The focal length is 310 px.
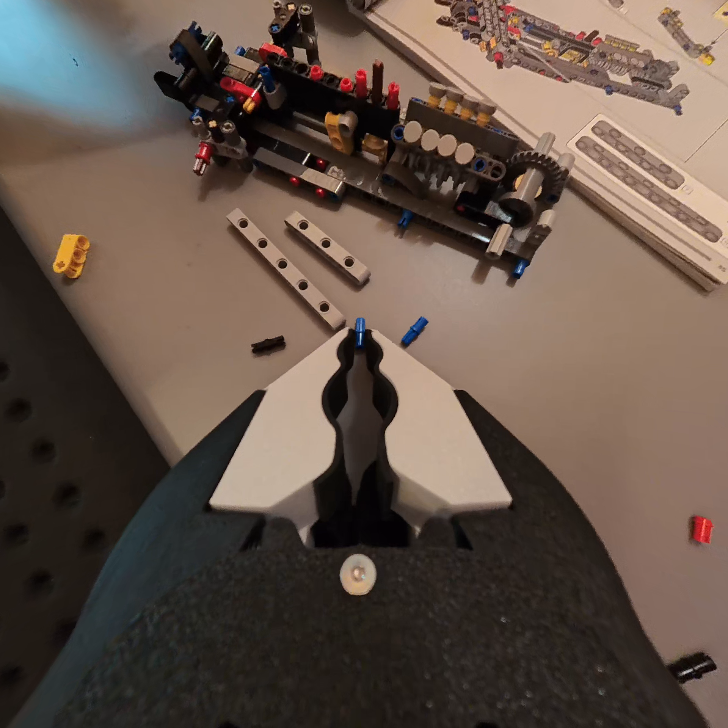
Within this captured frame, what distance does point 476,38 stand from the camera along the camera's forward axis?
185mm

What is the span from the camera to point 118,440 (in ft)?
0.437

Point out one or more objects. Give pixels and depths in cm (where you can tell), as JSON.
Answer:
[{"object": "small blue pin", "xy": [359, 333]}, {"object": "black pin", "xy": [268, 343], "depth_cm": 15.1}, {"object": "grey bench", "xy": [551, 374], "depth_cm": 14.9}, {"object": "yellow connector", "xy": [71, 255], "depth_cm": 15.9}, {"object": "half-built lego chassis", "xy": [354, 145], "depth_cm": 16.9}]

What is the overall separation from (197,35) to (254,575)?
253mm

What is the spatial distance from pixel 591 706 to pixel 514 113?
0.783 feet

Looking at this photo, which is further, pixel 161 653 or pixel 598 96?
pixel 598 96

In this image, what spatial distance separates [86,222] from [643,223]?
0.988 ft

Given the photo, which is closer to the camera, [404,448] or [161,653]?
[161,653]

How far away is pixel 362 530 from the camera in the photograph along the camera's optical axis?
13.7 cm

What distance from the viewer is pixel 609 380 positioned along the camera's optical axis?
148 mm

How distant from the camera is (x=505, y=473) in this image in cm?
7.0

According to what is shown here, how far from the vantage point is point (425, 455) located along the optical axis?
7.5 cm

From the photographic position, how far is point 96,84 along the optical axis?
190mm

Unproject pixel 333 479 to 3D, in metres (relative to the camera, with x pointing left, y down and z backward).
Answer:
(0.007, 0.027, -0.071)

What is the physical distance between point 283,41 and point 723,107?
0.249 meters

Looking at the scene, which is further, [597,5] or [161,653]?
[597,5]

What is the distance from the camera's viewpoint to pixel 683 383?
0.147m

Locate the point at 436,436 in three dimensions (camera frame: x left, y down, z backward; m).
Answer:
(-0.019, 0.019, -0.080)
